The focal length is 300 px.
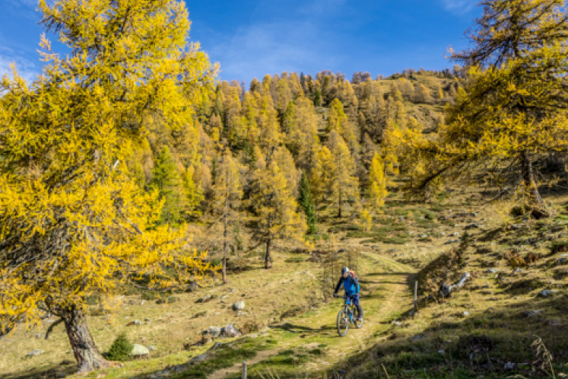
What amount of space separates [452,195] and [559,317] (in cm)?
5761

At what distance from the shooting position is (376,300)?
15179 mm

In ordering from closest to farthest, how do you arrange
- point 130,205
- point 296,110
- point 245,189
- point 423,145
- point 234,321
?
point 130,205
point 423,145
point 234,321
point 245,189
point 296,110

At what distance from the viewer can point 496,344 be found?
482 centimetres

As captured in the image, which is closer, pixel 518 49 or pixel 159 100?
pixel 159 100

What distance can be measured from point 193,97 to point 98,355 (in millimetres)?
8184

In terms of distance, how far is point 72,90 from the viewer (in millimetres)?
7140

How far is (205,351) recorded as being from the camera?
372 inches

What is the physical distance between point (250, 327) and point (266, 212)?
18.7 m

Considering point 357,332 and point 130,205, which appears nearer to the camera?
point 130,205

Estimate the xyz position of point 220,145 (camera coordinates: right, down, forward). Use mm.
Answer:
(-16551, -11428, 80734)

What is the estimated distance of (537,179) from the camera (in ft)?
41.1

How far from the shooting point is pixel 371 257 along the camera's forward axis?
95.2ft

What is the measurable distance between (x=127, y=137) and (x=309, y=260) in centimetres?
2956

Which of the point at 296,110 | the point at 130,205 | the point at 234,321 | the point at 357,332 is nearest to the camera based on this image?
the point at 130,205

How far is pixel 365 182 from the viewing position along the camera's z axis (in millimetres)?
65552

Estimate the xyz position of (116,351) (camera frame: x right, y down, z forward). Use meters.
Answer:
(-6.81, 6.63, 12.30)

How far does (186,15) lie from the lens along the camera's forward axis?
27.5 feet

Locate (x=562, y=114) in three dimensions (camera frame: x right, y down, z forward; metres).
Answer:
(9.92, -2.65, 10.32)

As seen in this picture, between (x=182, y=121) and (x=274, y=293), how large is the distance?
16876 millimetres

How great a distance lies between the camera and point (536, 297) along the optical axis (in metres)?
6.91

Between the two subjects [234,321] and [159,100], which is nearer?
[159,100]

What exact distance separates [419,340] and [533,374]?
2360mm
